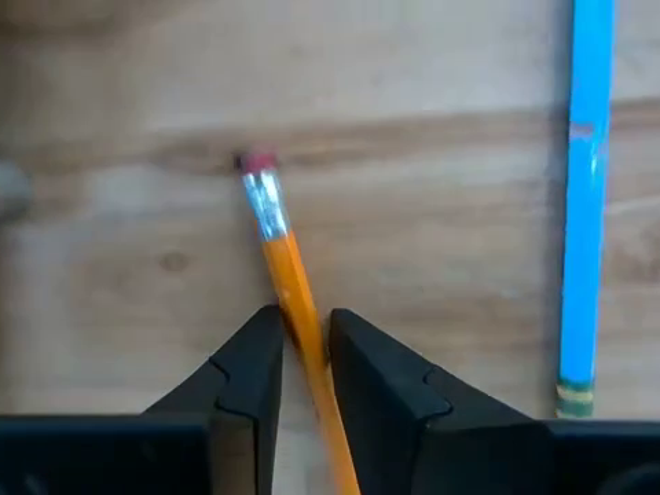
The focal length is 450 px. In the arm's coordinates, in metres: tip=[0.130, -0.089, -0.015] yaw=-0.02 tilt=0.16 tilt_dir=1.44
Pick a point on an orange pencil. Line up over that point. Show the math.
Orange pencil: pixel (286, 268)
Going straight down, the gripper lands at: (312, 329)
Gap right in the picture ≈ -0.007 m
Gap up in the picture ≈ 0.016 m
Picture right, in the arm's axes = (cos(yaw), sin(yaw)) = (cos(-0.02), sin(-0.02)) = (1.000, -0.020)
Picture up, in the arm's axes = (-sin(yaw), cos(yaw)) = (0.020, 1.000)
Move = gap right · picture right + gap up · picture up = -0.007 · (1.000, -0.020) + 0.016 · (0.020, 1.000) = (-0.007, 0.016) m
New position = tip + move = (0.130, -0.089) + (-0.007, 0.016) = (0.123, -0.073) m
Length of the move = √((-0.007)² + 0.016²) = 0.017 m
Lined up to begin with (within 0.02 m)? 0.017 < 0.02, so yes
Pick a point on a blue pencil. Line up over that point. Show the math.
Blue pencil: pixel (583, 206)
Going straight down, the gripper lands at: (312, 329)
Gap right in the picture ≈ 0.058 m
Gap up in the picture ≈ 0.030 m
Picture right, in the arm's axes = (cos(yaw), sin(yaw)) = (cos(-0.02), sin(-0.02)) = (1.000, -0.020)
Picture up, in the arm's axes = (-sin(yaw), cos(yaw)) = (0.020, 1.000)
Move = gap right · picture right + gap up · picture up = 0.058 · (1.000, -0.020) + 0.030 · (0.020, 1.000) = (0.059, 0.029) m
New position = tip + move = (0.130, -0.089) + (0.059, 0.029) = (0.189, -0.060) m
Length of the move = √(0.059² + 0.029²) = 0.066 m
Lined up to begin with (within 0.02 m)? 0.066 ≥ 0.02, so no
